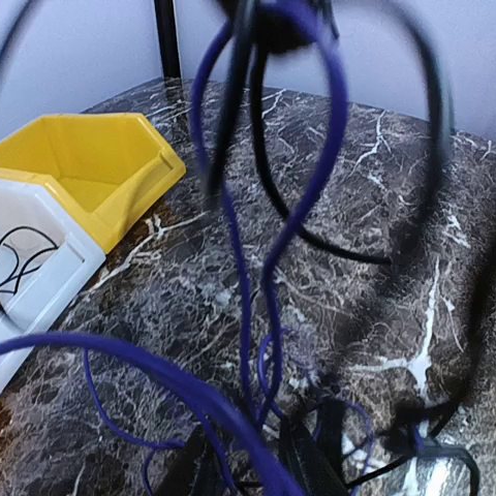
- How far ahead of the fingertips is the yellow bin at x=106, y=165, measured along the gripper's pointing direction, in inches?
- Roughly 10.8 inches.
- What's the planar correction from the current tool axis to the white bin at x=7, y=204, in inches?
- Left 7.0 inches, up 1.1 inches.
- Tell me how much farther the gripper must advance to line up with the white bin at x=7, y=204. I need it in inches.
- Roughly 6.1 inches.
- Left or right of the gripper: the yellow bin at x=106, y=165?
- Left.
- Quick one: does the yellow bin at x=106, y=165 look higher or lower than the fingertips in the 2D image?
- Higher.
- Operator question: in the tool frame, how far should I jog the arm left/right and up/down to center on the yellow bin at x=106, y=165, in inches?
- Left 5.5 inches, up 1.1 inches.
